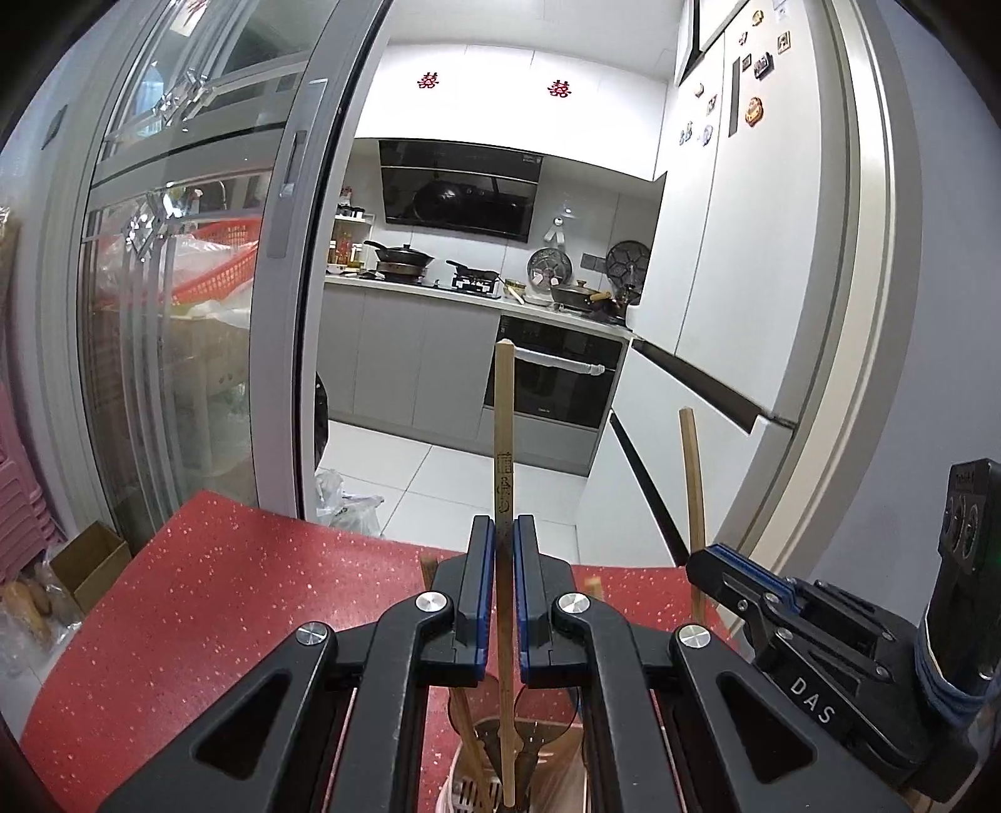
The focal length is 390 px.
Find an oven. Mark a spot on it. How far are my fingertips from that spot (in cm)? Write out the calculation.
Where the fingertips would meet: pixel (504, 528), depth ≈ 13.1 cm
Oven: pixel (564, 396), depth ≈ 183.5 cm
Forward = object depth - fingertip depth = 183.5 - 13.1 = 170.4 cm
Right of the fingertips ≈ 28.4 cm
Down from the fingertips ≈ -18.4 cm
Distance = sqrt(forward^2 + right^2 + down^2) = sqrt(170.4^2 + 28.4^2 + (-18.4)^2) = 173.7 cm
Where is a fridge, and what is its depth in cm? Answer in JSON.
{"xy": [738, 300], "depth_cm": 57.2}
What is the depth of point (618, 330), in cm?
169.5
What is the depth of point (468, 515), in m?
1.495
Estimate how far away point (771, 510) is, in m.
0.474
